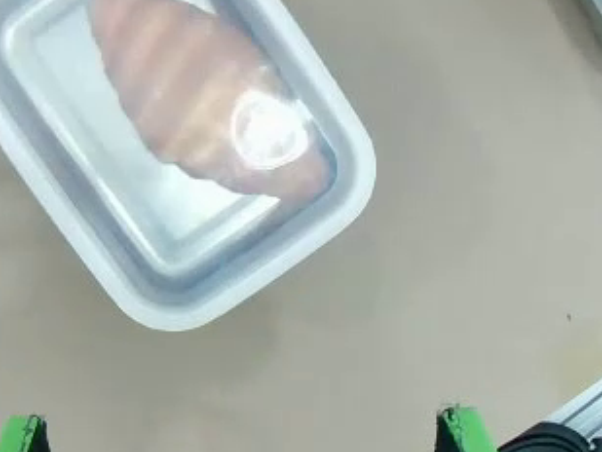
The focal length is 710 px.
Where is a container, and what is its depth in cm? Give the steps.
Location: (117, 39)
Opposite edges: (27, 185), (283, 7)
Size in pixels = sqrt((283 - 27)^2 + (185 - 7)^2) = 312 px
Actual size ≈ 14.0 cm
Depth = focal length * actual size / size in pixels = 710 * 14.0 / 312 = 31.9 cm
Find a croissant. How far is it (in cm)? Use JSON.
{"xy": [201, 92], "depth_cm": 34.8}
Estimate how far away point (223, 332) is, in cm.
37.4
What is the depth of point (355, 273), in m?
0.37
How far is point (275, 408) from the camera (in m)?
0.38
